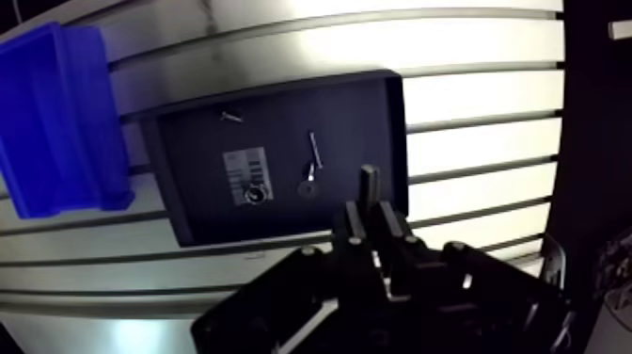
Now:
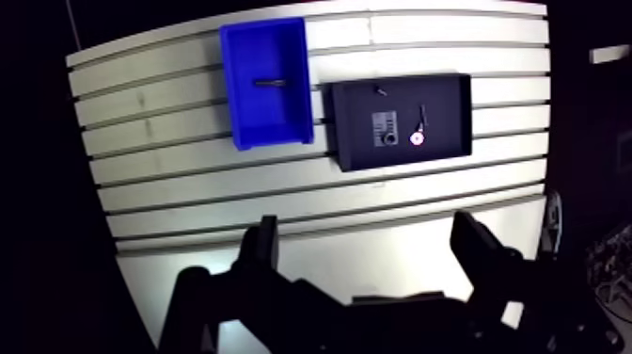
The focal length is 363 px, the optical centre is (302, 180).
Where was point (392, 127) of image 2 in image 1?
[261, 174]
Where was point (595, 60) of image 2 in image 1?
[616, 35]
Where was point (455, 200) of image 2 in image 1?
hidden
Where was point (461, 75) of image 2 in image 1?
[388, 75]
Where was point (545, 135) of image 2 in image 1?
[551, 167]
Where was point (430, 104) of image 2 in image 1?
[328, 131]
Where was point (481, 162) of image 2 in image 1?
[433, 218]
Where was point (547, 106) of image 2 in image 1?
[557, 120]
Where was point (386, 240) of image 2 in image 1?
hidden
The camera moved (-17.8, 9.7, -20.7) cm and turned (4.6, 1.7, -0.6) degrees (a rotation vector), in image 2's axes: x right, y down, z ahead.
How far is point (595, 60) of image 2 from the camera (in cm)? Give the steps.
Match in image 1: (616, 35)
Lens distortion: too large to triangulate
Depth ~ 133.6 cm
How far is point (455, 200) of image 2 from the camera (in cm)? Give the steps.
Match in image 1: hidden, so can't triangulate
Depth ~ 57.4 cm
